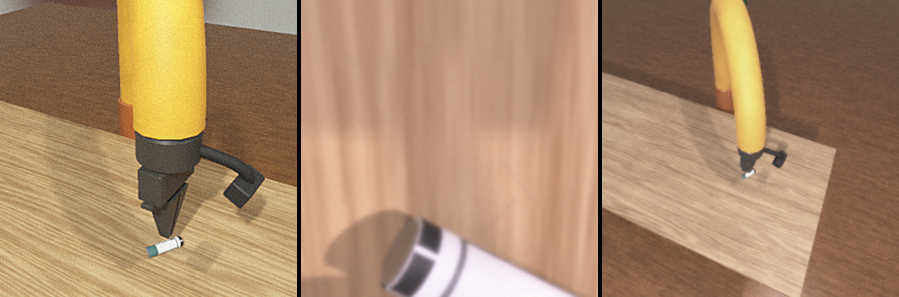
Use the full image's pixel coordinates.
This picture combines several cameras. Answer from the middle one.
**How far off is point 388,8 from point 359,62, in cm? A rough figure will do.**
Just about 1 cm.

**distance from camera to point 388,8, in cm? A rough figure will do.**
Roughly 12 cm from the viewpoint.

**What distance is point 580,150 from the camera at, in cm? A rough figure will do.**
Looks like 13 cm.

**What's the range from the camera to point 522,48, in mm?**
121 mm or so.

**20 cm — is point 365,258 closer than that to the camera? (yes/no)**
yes

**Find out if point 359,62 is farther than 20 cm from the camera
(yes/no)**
no

